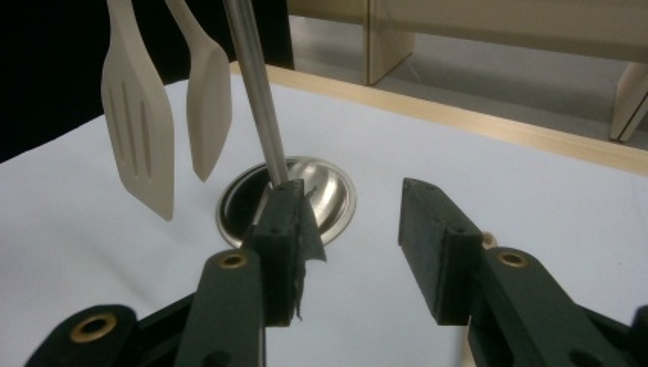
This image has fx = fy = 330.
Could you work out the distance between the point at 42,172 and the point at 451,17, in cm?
166.6 centimeters
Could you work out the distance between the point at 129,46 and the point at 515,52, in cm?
264.7 centimeters
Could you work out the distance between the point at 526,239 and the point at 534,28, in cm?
148.8 centimeters
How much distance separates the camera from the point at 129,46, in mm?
158 millimeters
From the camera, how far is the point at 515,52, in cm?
224.5 centimeters
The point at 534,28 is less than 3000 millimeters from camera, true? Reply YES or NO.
YES
